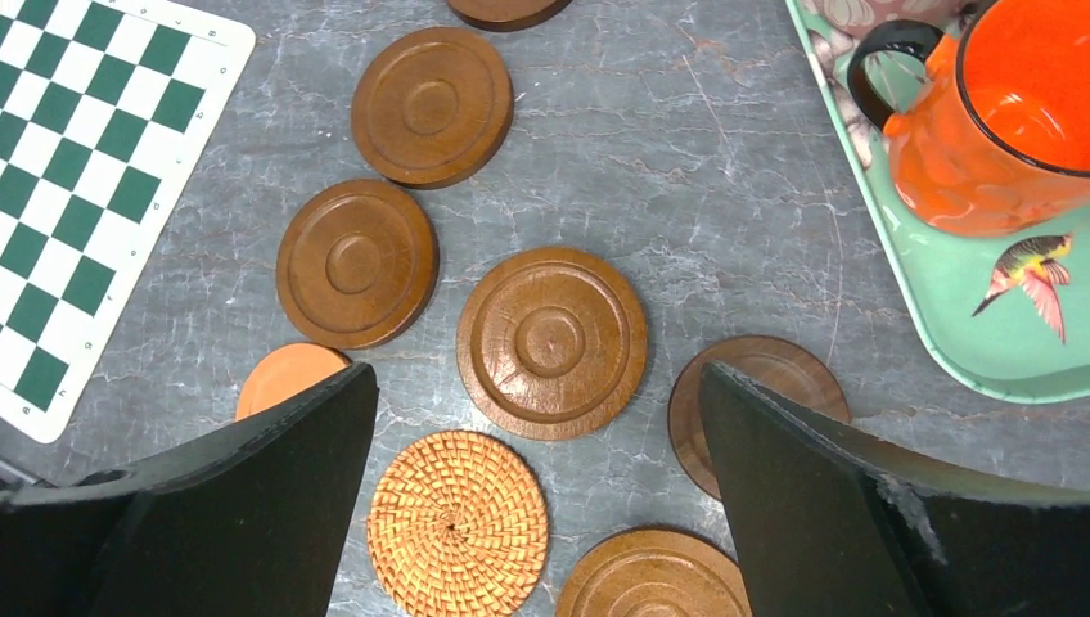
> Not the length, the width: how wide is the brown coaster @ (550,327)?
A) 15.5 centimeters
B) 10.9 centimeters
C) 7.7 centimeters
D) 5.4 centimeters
B
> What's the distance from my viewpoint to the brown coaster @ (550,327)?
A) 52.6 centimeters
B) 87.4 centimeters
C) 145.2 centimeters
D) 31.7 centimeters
D
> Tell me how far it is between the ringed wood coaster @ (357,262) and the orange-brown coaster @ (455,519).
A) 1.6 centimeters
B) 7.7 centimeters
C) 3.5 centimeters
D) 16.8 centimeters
D
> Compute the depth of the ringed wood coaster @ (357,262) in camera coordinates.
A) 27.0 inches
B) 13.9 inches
B
